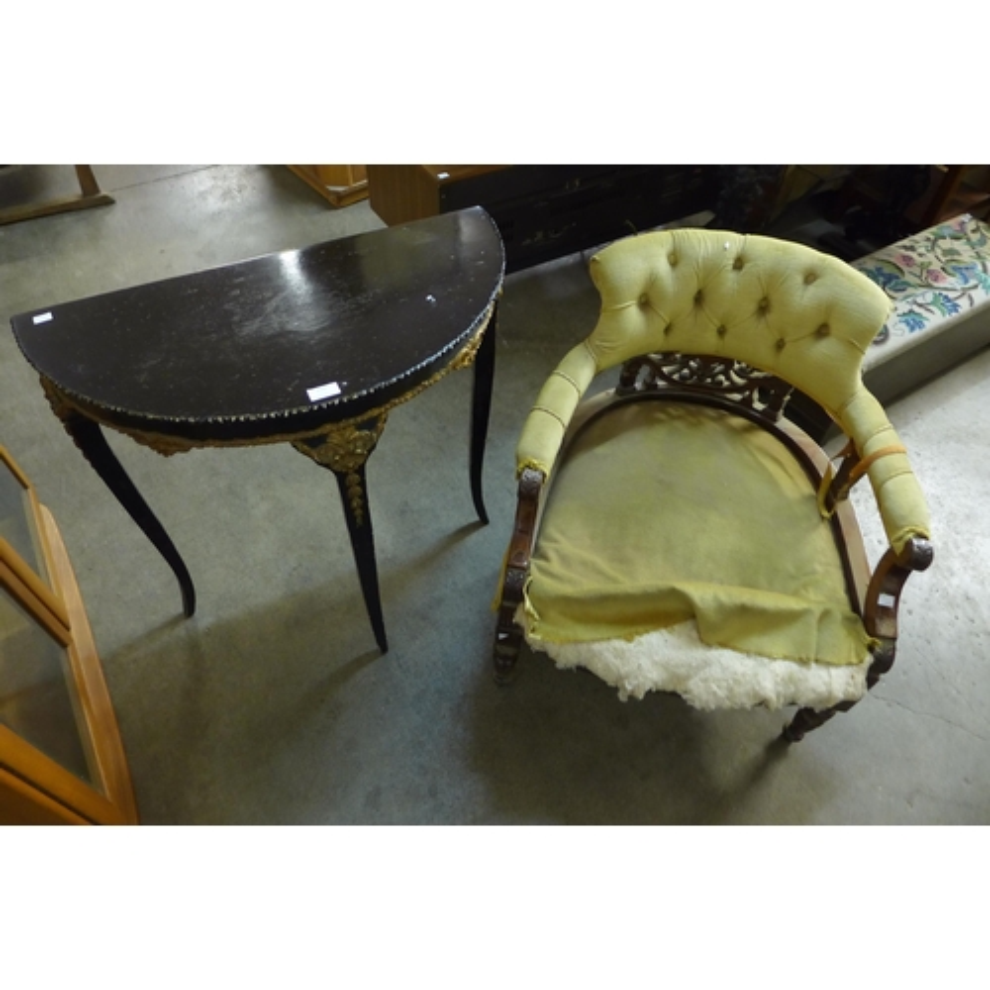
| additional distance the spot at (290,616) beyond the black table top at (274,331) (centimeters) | 47 |
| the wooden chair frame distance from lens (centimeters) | 152 |
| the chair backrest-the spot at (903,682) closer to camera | chair backrest |
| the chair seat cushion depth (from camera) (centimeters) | 142 |
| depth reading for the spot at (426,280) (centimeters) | 137 |
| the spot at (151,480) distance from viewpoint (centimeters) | 197 |
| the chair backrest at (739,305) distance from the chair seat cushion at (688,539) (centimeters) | 38 |
